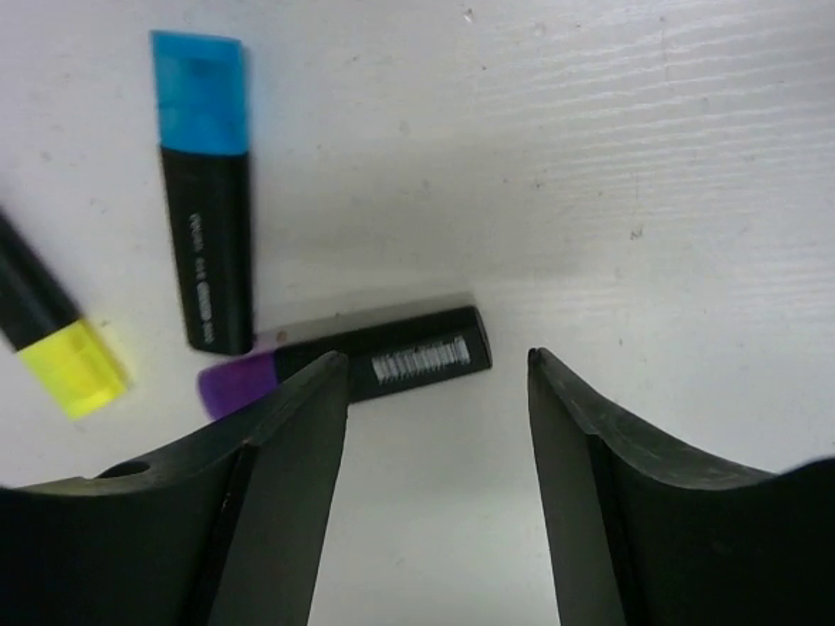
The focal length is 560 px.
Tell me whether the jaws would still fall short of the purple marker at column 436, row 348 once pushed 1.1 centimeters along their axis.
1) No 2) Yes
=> 2
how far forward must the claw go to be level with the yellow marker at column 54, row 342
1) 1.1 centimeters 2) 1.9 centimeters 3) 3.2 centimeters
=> 3
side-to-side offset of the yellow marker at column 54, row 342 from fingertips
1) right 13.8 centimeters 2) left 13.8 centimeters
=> 2
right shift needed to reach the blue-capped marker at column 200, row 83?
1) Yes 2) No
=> 2
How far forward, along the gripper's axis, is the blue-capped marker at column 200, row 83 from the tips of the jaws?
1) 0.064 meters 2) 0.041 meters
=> 1
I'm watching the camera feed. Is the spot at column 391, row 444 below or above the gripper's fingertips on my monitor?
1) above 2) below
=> 2
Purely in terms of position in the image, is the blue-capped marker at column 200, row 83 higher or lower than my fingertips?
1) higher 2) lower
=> 1
